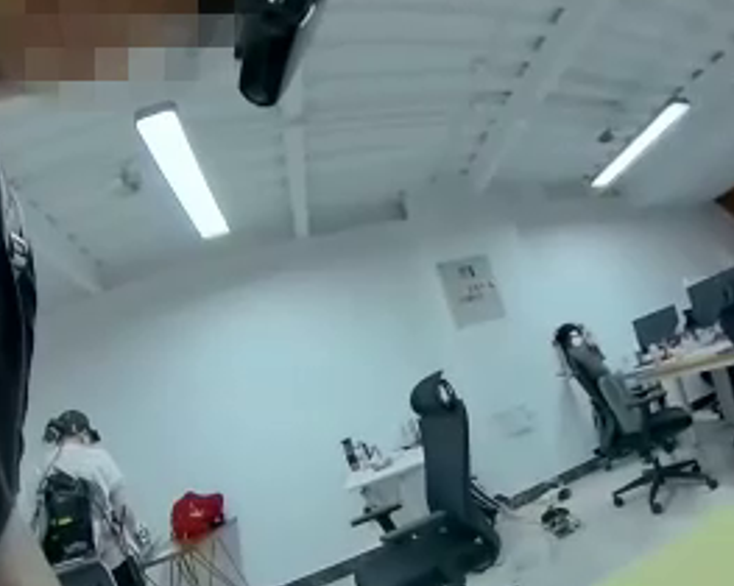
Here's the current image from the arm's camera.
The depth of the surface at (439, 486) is 5.2 feet.
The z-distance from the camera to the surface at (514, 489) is 9.5 feet.
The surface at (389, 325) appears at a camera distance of 11.3 feet.
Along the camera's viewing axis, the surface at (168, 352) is 10.9 feet out.
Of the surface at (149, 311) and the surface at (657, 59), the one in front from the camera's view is the surface at (657, 59).
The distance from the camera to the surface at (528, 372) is 10.7 feet.
